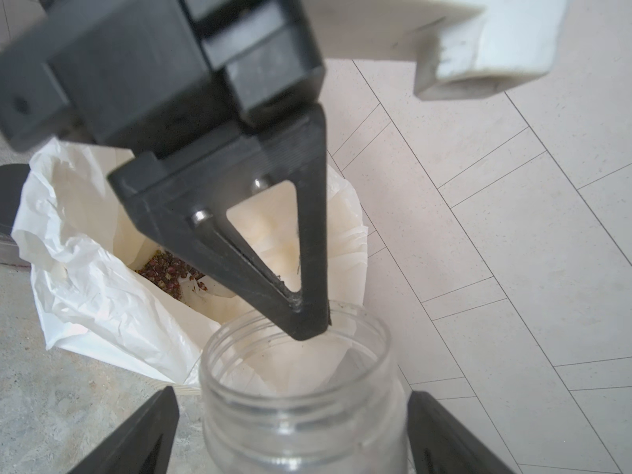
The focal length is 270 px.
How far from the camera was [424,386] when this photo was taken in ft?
1.931

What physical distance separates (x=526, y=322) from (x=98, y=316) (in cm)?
55.8

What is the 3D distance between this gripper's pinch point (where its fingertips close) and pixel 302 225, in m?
0.059

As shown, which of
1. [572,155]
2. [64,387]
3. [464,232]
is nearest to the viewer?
[64,387]

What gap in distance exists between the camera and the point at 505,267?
1.459 feet

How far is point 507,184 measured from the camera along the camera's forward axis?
416 millimetres

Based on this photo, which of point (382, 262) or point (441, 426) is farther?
point (382, 262)

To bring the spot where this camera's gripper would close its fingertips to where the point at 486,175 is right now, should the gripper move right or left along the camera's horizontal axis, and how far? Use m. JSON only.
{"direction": "right", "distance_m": 0.260}

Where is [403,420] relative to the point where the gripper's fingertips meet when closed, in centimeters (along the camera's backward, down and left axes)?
(-0.8, 0.8, -4.1)

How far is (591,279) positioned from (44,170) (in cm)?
58.6

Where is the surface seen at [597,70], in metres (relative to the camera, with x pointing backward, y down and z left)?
(-0.345, -0.174, -0.315)

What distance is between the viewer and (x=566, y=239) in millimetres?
395

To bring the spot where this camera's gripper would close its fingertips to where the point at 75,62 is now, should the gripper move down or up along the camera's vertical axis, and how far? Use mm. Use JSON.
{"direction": "up", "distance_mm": 89}

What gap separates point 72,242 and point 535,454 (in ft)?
2.407

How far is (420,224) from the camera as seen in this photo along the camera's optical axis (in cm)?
50.3

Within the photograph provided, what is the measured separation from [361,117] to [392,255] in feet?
0.830

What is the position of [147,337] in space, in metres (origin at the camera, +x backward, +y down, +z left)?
(-0.130, 0.050, 0.090)

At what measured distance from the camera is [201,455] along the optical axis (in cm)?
35.5

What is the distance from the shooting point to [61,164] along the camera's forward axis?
146 millimetres

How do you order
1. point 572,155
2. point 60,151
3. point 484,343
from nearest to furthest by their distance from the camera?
point 60,151 < point 572,155 < point 484,343

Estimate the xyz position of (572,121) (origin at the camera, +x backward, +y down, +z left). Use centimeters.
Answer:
(-36.5, -13.0, -30.9)

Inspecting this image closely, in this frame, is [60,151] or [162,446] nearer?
[162,446]

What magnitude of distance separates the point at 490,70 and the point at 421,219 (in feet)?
1.447

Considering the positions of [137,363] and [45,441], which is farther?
[45,441]

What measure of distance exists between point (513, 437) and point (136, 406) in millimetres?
651

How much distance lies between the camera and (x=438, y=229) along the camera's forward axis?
487 millimetres

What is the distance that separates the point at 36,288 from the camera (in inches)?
5.45
